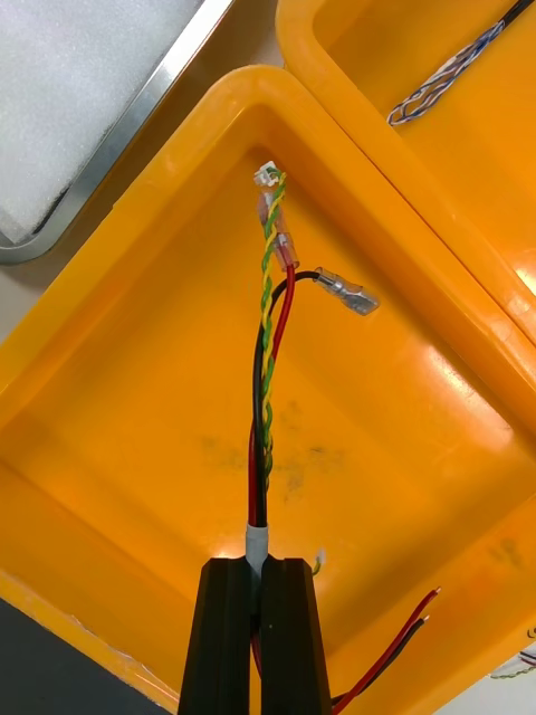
<question>How far is the yellow bin near column 124, row 369 from point column 338, row 205? Tell me briefly.</question>
<answer>Somewhere around 163 millimetres.</answer>
<question>Farther one, the yellow bin near column 124, row 369 or point column 260, row 120? Tell me briefly.</question>
<answer>It's the yellow bin near column 124, row 369.</answer>
<question>Quick one: depth of point column 145, row 401? Tell me briefly.</question>
<answer>The depth is 288 millimetres.</answer>
<question>Depth reading at point column 400, row 343? Tell me briefly.</question>
<answer>280 millimetres, roughly.</answer>
<question>Compute the depth of point column 338, row 205 in camera coordinates. Tell me briefly.</question>
<answer>It's about 225 millimetres away.</answer>
<question>how much farther is point column 298, row 188 compared to point column 187, row 44
Tell me briefly.</question>
<answer>by 38 millimetres</answer>
<question>What's the depth to point column 511, row 334? Tell me briefly.</question>
<answer>I'd estimate 212 millimetres.</answer>
<question>In three-dimensional space, how far apart are point column 511, row 334 and point column 298, row 188? Tell me briefly.</question>
<answer>Close to 138 millimetres.</answer>
